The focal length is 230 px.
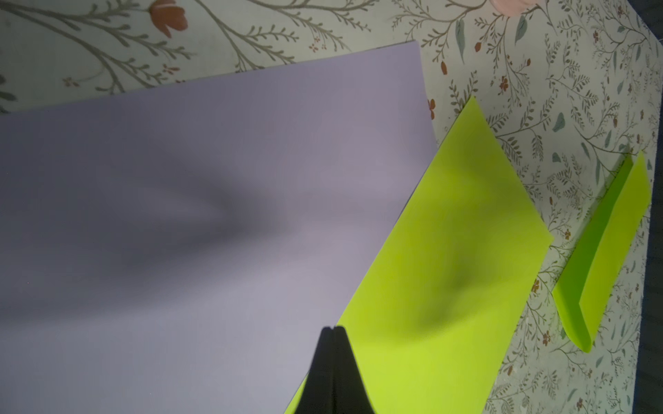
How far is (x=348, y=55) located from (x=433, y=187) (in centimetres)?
11.4

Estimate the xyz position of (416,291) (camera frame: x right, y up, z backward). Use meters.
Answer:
(0.070, -0.064, -0.189)

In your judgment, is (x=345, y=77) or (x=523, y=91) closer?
(x=345, y=77)

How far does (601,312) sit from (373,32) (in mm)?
443

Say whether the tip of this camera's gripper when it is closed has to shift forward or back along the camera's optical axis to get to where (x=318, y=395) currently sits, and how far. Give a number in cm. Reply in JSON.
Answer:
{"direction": "back", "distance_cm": 3.4}

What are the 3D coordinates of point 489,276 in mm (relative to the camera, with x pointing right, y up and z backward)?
(157, -65, -231)

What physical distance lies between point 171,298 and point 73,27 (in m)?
0.119

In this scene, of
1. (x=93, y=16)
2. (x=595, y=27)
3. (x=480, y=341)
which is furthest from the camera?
(x=595, y=27)

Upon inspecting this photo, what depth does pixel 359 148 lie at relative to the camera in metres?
0.160

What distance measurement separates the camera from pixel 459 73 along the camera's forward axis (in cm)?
19.9

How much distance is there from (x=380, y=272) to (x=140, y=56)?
179 millimetres

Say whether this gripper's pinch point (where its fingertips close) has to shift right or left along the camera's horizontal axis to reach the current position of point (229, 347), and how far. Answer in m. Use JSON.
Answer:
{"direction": "left", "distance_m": 0.057}

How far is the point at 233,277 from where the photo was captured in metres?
0.129

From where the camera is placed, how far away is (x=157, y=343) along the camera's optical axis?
0.378 feet

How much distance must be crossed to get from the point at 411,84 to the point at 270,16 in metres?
0.107

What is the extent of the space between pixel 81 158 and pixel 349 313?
0.163 meters

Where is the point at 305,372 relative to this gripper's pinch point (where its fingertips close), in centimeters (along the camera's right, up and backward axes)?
(-1.7, -5.1, -5.6)

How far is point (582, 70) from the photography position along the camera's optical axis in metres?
0.297

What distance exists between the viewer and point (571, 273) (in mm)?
295

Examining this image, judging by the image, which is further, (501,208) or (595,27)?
(595,27)

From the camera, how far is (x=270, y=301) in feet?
0.455

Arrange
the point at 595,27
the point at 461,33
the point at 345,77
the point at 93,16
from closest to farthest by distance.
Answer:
the point at 93,16
the point at 345,77
the point at 461,33
the point at 595,27

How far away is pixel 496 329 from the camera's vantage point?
24.2 cm

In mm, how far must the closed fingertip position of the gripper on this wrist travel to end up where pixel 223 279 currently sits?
68

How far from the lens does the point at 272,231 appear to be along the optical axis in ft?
0.450

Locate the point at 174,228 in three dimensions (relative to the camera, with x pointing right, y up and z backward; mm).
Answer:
(-78, -10, -116)
